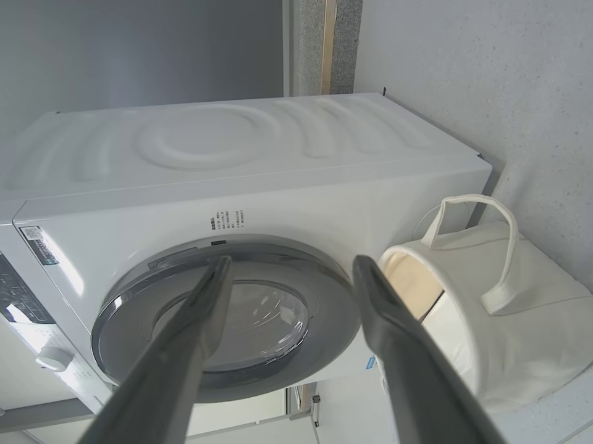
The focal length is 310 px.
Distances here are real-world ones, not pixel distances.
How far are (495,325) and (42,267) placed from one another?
0.587 meters

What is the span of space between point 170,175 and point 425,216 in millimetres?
416

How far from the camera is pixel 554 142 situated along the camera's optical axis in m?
0.424

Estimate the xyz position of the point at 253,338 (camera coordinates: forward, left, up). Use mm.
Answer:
(691, 98, -265)

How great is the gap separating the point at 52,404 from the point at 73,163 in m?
2.064

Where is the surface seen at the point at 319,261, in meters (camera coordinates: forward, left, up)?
(0.473, -0.035, -0.061)

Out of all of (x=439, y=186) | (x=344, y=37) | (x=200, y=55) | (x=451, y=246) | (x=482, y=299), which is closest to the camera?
(x=482, y=299)

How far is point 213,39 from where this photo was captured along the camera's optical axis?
108.9 cm

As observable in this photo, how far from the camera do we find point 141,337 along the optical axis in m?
0.521

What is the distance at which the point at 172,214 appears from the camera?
407mm

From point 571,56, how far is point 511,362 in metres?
0.396

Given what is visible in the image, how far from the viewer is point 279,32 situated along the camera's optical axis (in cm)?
113.1

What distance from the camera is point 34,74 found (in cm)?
99.4

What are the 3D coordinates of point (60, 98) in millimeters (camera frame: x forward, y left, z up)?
(1053, 844, 440)

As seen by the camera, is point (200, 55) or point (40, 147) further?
point (200, 55)

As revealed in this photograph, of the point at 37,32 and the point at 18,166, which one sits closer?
the point at 18,166

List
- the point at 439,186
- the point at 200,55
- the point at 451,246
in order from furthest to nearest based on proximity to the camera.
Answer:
the point at 200,55, the point at 439,186, the point at 451,246

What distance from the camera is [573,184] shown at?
0.406 m

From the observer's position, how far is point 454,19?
0.566m

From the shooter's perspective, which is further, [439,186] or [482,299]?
[439,186]

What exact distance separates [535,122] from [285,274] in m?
0.441

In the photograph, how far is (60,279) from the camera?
43.2 cm

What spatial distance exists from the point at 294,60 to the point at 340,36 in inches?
10.13
